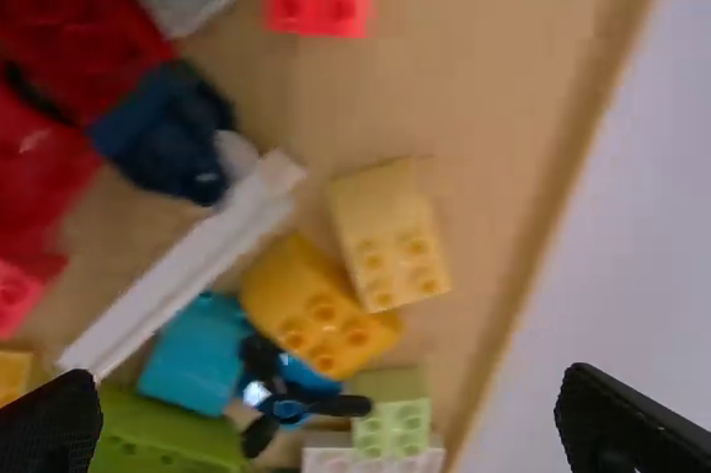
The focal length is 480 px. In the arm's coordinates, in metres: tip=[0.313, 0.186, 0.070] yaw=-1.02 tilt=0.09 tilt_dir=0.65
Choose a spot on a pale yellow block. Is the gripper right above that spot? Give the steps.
Pale yellow block: pixel (391, 234)
Where the gripper would land: (331, 238)
Gap right in the image: about 0.020 m
Gap up in the image: about 0.003 m
Image right, in the arm's axes = (cos(yaw), sin(yaw)) = (cos(-1.02), sin(-1.02)) = (0.523, -0.852)
Image up, in the arm's axes = (-sin(yaw), cos(yaw)) = (0.852, 0.523)
Move = gap right * image right + gap up * image up = 0.020 * (0.523, -0.852) + 0.003 * (0.852, 0.523) = (0.013, -0.015) m
Target = tip + move = (0.313, 0.186) + (0.013, -0.015) = (0.326, 0.171) m
Length of the move = sqrt(0.013^2 + (-0.015)^2) = 0.01985 m
Lined up (within 0.02 m)? 0.01985 < 0.02, so yes
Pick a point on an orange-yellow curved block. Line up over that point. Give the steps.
Orange-yellow curved block: pixel (316, 306)
Where the gripper would land: (331, 238)
Gap right in the image: about -0.005 m
Gap up in the image: about -0.026 m
Image right, in the arm's axes = (cos(yaw), sin(yaw)) = (cos(-1.02), sin(-1.02)) = (0.523, -0.852)
Image up, in the arm's axes = (-sin(yaw), cos(yaw)) = (0.852, 0.523)
Move = gap right * image right + gap up * image up = -0.005 * (0.523, -0.852) + (-0.026) * (0.852, 0.523) = (-0.025, -0.009) m
Target = tip + move = (0.313, 0.186) + (-0.025, -0.009) = (0.288, 0.177) m
Length of the move = sqrt((-0.025)^2 + (-0.009)^2) = 0.027 m
Lined up before moving (within 0.02 m)? 0.027 >= 0.02, so no
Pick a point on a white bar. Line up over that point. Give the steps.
White bar: pixel (181, 265)
Where the gripper would land: (331, 238)
Gap right in the image: about -0.045 m
Gap up in the image: about 0.002 m
Image right, in the arm's axes = (cos(yaw), sin(yaw)) = (cos(-1.02), sin(-1.02)) = (0.523, -0.852)
Image up, in the arm's axes = (-sin(yaw), cos(yaw)) = (0.852, 0.523)
Move = gap right * image right + gap up * image up = -0.045 * (0.523, -0.852) + 0.002 * (0.852, 0.523) = (-0.022, 0.039) m
Target = tip + move = (0.313, 0.186) + (-0.022, 0.039) = (0.291, 0.225) m
Length of the move = sqrt((-0.022)^2 + 0.039^2) = 0.045 m
Lined up before moving (within 0.02 m)? 0.045 >= 0.02, so no
